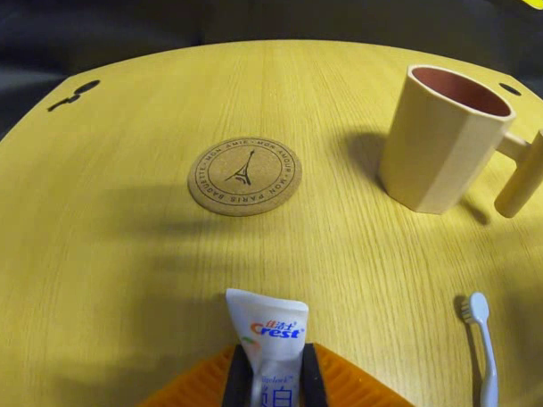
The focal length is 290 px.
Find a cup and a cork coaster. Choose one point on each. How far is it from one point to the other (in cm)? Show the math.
Cup: pixel (452, 119), depth ≈ 12.7 cm
Cork coaster: pixel (246, 172), depth ≈ 22.9 cm
Gap across the image ≈ 12.5 cm
Depth gap = 22.9 - 12.7 = 10.2 cm
Total distance = sqrt(gap across the image^2 + depth gap^2) = sqrt(12.5^2 + 10.2^2) = 16.1 cm
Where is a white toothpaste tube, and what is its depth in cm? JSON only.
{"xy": [270, 319], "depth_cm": 13.0}
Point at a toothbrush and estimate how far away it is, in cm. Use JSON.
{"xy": [476, 308], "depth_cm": 15.1}
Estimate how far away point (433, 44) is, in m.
0.399
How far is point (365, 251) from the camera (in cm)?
18.9
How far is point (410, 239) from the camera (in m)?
0.193
